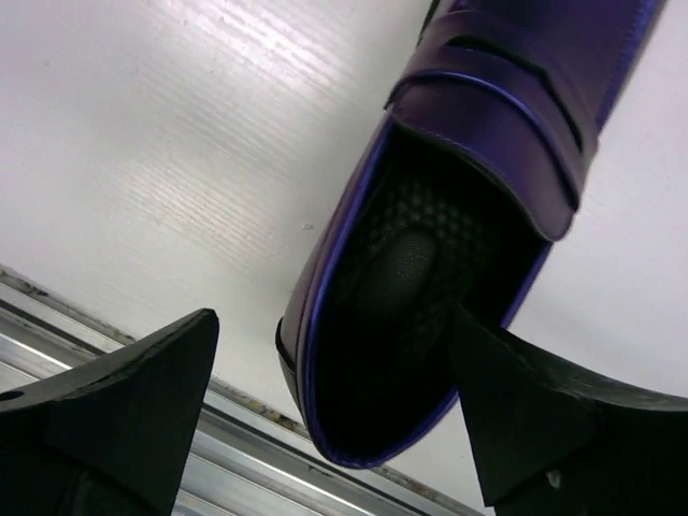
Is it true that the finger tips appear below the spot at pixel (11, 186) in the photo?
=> Yes.
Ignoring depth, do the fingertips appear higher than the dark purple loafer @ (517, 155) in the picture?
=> No.
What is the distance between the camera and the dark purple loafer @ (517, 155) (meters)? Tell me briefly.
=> The camera is 0.132 metres from the dark purple loafer @ (517, 155).
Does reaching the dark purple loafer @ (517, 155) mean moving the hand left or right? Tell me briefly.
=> Looks like right.
